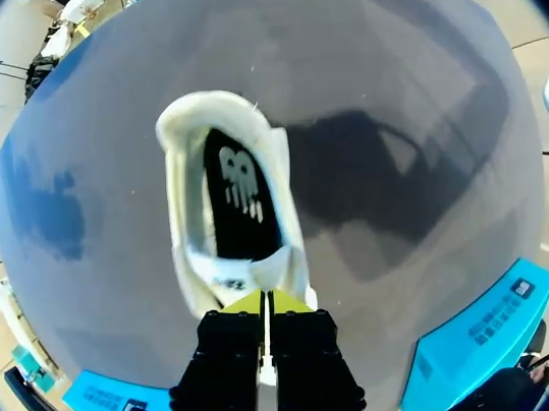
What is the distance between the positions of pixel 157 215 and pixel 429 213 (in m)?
0.31

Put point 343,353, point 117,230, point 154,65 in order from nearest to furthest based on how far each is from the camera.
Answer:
point 154,65, point 117,230, point 343,353

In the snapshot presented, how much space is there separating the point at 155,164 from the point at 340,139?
19.3cm

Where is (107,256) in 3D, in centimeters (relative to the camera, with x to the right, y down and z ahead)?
(-21.9, 6.8, 21.5)

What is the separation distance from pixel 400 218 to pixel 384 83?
15.3 centimetres

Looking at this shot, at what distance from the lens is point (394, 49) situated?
0.599 feet

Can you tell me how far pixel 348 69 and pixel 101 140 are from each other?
30.2 cm

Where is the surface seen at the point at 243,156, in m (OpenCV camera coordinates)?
(-0.023, -0.037, 0.157)

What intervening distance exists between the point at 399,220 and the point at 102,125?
0.37 meters

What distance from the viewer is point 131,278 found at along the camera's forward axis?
0.719ft

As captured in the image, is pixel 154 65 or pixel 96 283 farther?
pixel 96 283

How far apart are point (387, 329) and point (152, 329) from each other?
0.33m

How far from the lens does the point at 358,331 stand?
23.3cm

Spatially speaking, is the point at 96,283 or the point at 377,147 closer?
the point at 377,147

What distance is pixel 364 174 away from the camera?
0.673ft

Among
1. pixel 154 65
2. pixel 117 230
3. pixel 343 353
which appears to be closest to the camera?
pixel 154 65

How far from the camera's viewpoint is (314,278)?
220 mm

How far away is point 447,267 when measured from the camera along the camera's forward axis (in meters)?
0.22

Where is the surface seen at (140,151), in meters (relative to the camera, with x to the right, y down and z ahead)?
(-0.147, -0.060, 0.198)

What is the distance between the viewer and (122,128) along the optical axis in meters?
0.19

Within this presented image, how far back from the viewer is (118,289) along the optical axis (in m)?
0.22

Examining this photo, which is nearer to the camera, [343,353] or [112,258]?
[112,258]

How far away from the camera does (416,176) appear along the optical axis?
0.21 metres
